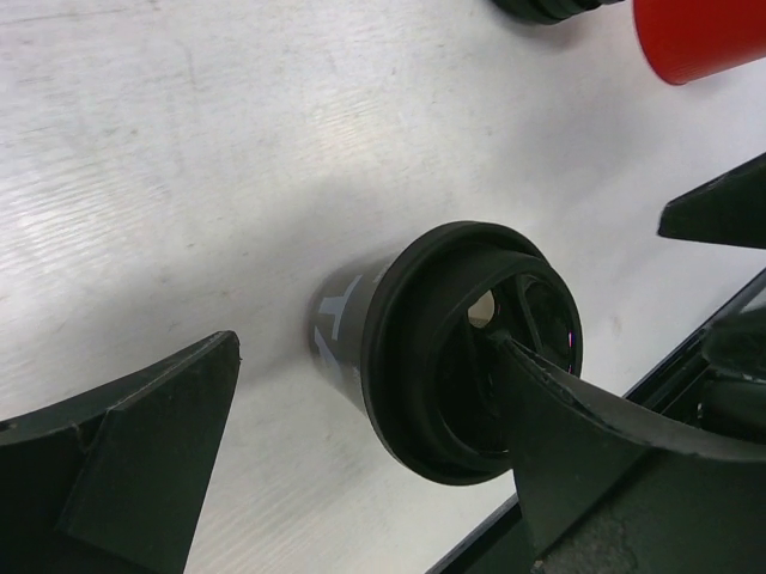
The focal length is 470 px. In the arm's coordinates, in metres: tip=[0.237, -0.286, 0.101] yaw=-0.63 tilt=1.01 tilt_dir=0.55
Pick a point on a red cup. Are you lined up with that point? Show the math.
Red cup: pixel (692, 38)
Going straight down, the gripper lands at: (364, 346)
Offset right in the picture ~ 0.296 m
Offset up in the picture ~ 0.207 m
Picture right, in the arm's axes = (cos(yaw), sin(yaw)) = (cos(-0.63), sin(-0.63)) = (0.808, -0.589)
Picture up, in the arm's axes = (-sin(yaw), cos(yaw)) = (0.589, 0.808)
Move = offset right * picture right + offset up * picture up = 0.296 * (0.808, -0.589) + 0.207 * (0.589, 0.808) = (0.361, -0.007) m
Goal = tip + move = (0.237, -0.286) + (0.361, -0.007) = (0.598, -0.293) m
Distance to move = sqrt(0.361**2 + (-0.007)**2) = 0.361 m
Lined up (within 0.02 m)? 0.361 >= 0.02, so no
